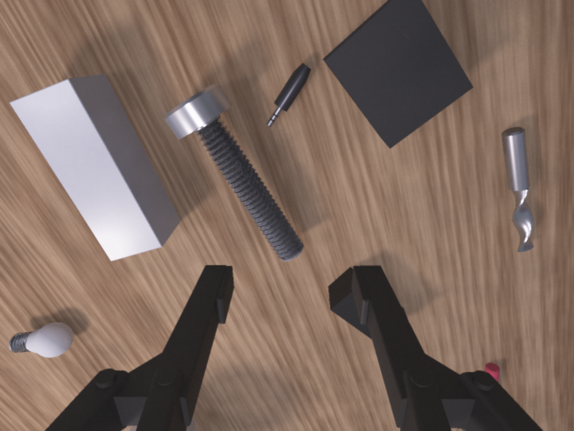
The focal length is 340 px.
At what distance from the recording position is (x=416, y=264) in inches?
10.35

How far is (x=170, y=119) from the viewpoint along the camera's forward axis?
18.9 centimetres

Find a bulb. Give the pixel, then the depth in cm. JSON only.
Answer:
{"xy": [44, 340], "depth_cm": 28.3}

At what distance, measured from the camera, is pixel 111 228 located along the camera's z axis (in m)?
0.218

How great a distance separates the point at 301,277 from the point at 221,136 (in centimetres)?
12.9

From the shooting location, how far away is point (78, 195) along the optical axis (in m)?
0.209

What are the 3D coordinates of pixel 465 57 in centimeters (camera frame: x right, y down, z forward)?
(10.4, -9.2, 20.0)

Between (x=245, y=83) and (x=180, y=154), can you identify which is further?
(x=180, y=154)

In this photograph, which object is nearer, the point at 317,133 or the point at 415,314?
the point at 317,133

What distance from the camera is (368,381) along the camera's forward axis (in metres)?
0.321

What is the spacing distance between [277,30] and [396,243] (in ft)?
0.540

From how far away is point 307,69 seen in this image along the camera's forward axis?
0.199 metres

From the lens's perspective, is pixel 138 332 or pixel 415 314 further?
pixel 138 332

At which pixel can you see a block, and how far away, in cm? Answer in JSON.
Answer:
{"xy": [399, 69], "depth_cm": 17.8}

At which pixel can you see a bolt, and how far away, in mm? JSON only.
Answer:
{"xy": [234, 166], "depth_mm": 209}

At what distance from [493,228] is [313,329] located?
6.33 inches

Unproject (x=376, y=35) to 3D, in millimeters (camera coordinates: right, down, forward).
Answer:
(45, -90, 171)

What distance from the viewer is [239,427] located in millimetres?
360

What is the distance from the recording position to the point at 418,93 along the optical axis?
0.598 feet

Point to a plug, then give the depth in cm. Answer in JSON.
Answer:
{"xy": [290, 91], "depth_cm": 20.3}

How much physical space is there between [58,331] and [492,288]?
356 mm
